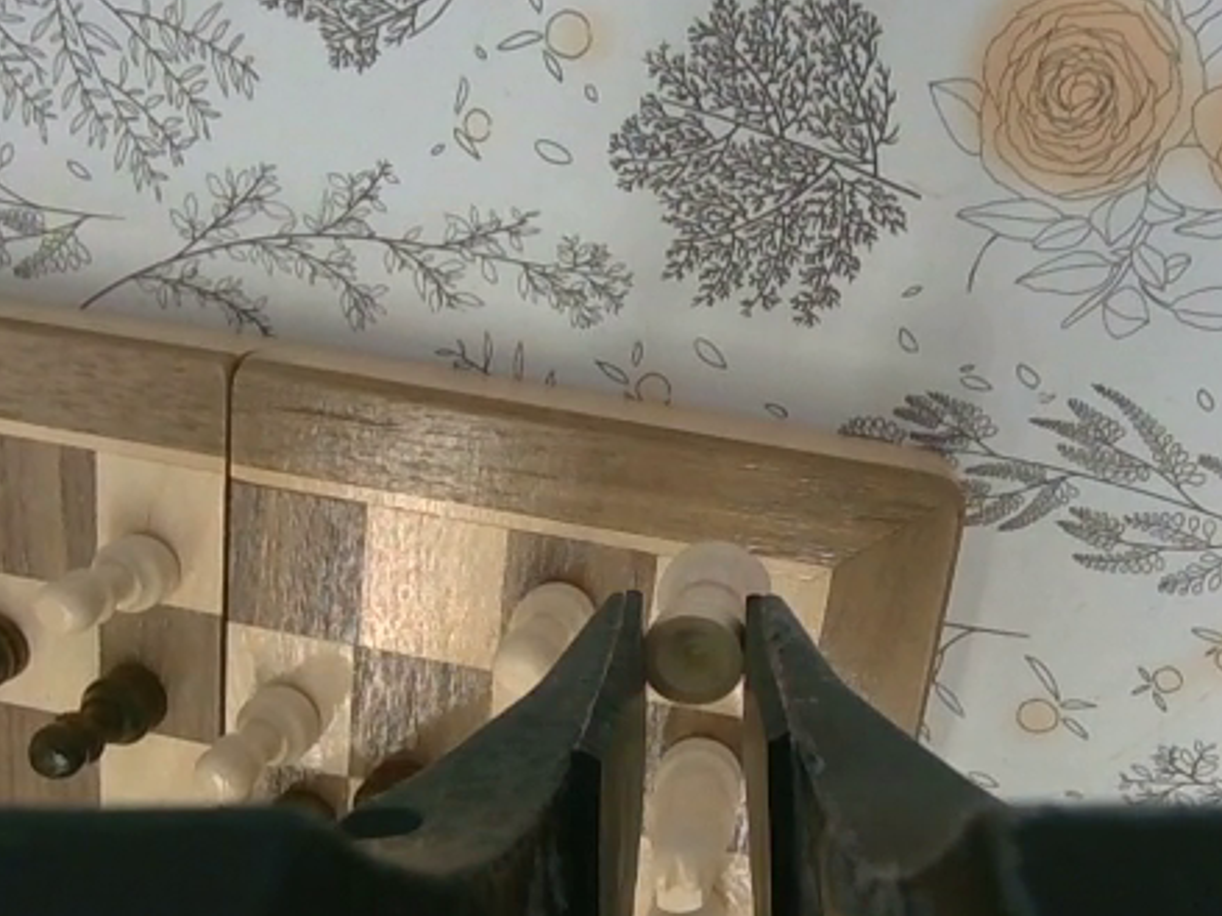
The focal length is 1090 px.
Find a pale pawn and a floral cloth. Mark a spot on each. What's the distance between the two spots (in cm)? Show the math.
Pale pawn: at (129, 577), depth ≈ 21.4 cm
Floral cloth: at (1109, 160), depth ≈ 20.6 cm
Difference in the image plane ≈ 20.6 cm
Depth difference = 21.4 - 20.6 = 0.8 cm
Straight-line distance = √(difference in the image plane² + depth difference²) = √(20.6² + 0.8²) = 20.6 cm
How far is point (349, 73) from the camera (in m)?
0.22
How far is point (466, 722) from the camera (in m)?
0.22
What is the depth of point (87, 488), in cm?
22.4
